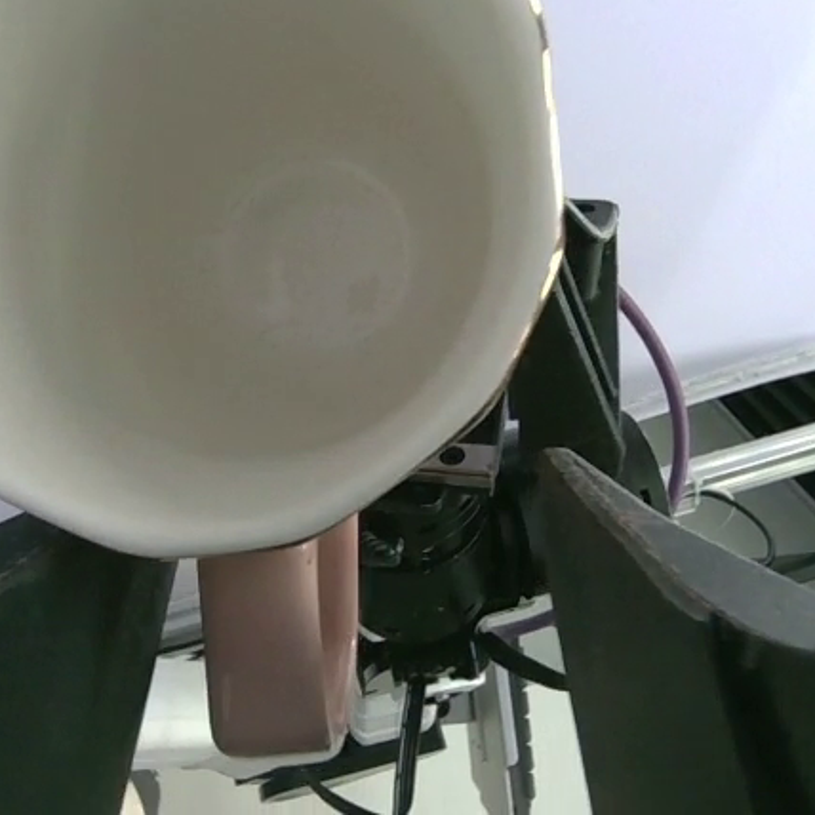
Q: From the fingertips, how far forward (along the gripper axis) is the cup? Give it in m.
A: approximately 0.028 metres
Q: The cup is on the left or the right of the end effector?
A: left
